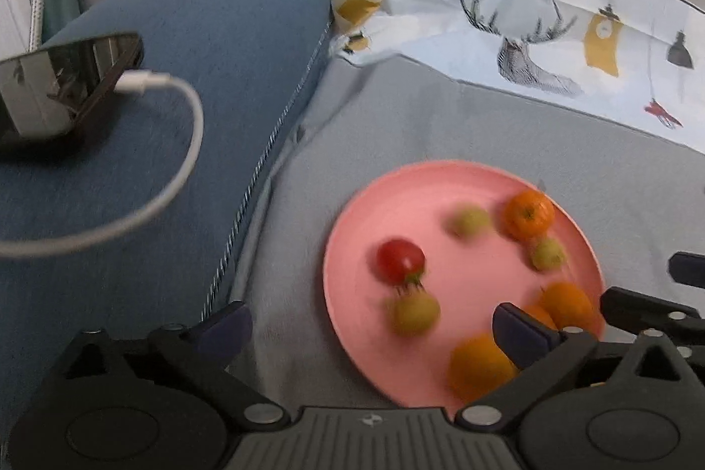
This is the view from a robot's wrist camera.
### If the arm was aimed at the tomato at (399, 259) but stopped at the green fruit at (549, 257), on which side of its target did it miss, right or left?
right

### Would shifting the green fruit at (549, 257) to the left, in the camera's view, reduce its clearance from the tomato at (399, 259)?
yes

